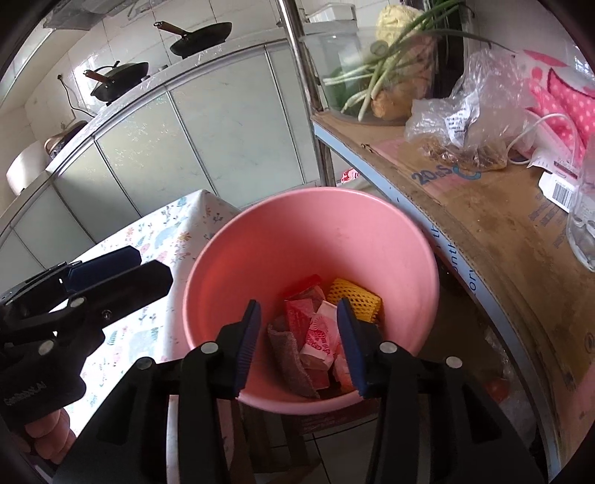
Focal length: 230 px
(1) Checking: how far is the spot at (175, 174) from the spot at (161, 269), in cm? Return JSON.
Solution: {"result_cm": 93.4}
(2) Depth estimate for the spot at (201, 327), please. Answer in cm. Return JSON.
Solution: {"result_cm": 18.5}
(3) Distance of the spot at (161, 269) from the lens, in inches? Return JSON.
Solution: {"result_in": 3.6}
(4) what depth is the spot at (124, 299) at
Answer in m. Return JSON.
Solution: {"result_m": 0.071}
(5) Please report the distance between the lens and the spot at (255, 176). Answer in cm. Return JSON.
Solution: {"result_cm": 96.4}
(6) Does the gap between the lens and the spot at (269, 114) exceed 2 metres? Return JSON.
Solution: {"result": false}
